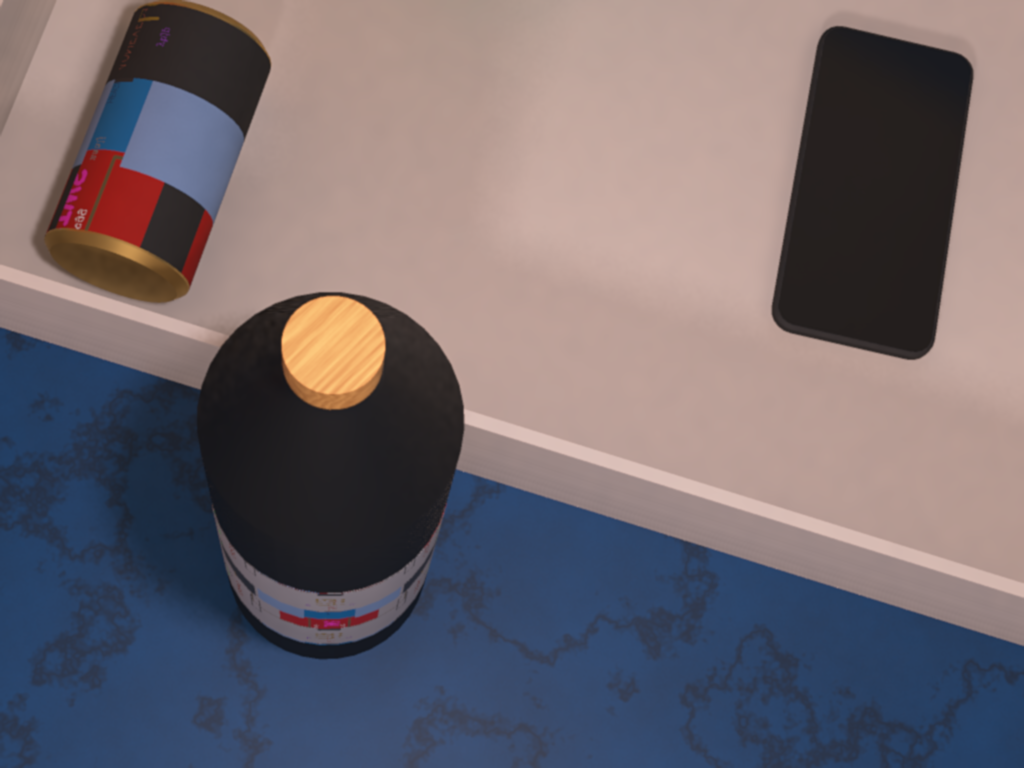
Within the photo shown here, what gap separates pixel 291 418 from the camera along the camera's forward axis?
59.5cm

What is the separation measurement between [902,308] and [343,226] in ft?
0.864

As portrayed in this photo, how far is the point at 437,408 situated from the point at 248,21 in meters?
0.369

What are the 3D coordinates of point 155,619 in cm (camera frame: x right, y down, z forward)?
(-15.5, 10.2, 85.3)

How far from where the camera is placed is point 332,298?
575 millimetres

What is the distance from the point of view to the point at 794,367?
2.990ft

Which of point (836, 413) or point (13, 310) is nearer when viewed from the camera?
point (13, 310)

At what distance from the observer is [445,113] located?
36.67 inches

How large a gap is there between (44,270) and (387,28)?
0.200m

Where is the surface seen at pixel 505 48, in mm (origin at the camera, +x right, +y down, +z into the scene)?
(-3, -162, 944)

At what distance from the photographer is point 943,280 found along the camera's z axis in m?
0.924

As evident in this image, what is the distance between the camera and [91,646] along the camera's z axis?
847 millimetres

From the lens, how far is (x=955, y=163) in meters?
0.940

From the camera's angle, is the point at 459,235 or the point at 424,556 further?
the point at 459,235

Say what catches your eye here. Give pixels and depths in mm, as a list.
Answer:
- phone (874, 194): 932 mm
- bottle (329, 467): 605 mm

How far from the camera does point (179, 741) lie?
83.9cm

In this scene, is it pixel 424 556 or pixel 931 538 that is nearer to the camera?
pixel 424 556

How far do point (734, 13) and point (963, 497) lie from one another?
26.1 centimetres
